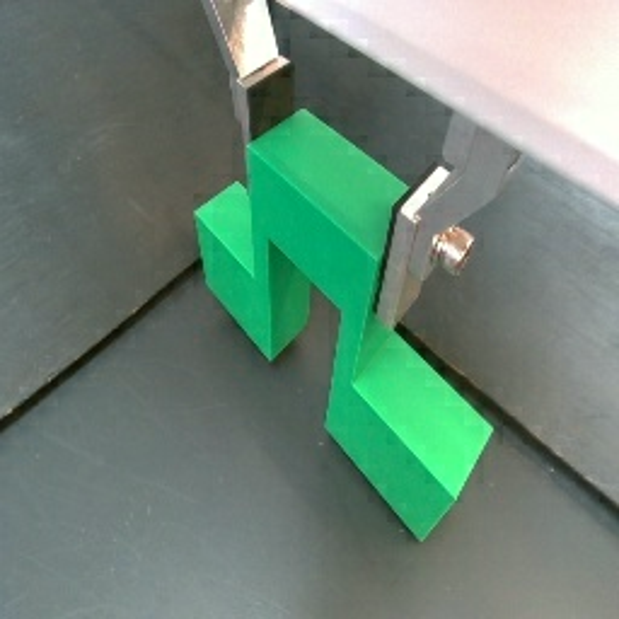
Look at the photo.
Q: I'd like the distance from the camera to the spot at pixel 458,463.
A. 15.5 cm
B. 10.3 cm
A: A. 15.5 cm
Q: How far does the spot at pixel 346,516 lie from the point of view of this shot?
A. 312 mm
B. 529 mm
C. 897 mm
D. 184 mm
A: D. 184 mm
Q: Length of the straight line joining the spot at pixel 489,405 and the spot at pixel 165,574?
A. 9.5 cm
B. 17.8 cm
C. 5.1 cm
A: B. 17.8 cm
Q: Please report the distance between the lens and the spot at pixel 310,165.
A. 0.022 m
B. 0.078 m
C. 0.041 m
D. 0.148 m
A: D. 0.148 m
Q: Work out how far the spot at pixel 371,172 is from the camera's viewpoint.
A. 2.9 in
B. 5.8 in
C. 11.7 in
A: B. 5.8 in
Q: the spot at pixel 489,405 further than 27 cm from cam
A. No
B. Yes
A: A. No
